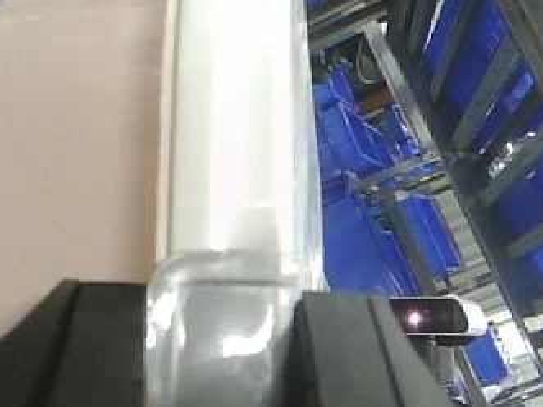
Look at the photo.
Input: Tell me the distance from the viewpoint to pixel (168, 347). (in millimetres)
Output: Looks like 99 millimetres.
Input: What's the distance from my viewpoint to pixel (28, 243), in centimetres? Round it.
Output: It's about 12 centimetres away.
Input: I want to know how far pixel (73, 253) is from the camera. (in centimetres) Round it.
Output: Depth: 12 centimetres.
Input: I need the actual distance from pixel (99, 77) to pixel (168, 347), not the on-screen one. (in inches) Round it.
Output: Best guess: 2 inches.
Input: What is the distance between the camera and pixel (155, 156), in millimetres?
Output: Looks like 121 millimetres.
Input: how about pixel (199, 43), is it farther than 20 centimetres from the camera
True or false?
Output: False
